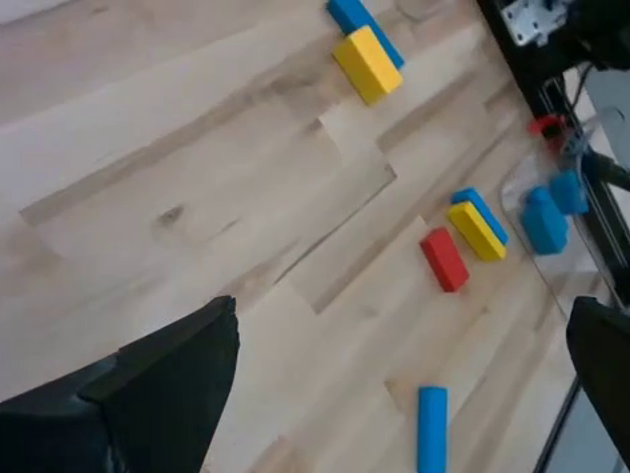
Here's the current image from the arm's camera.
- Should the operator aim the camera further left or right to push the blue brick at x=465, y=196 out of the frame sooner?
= left
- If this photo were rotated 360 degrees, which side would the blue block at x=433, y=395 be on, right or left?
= right
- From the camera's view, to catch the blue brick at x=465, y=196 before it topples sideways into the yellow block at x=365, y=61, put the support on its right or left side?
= left
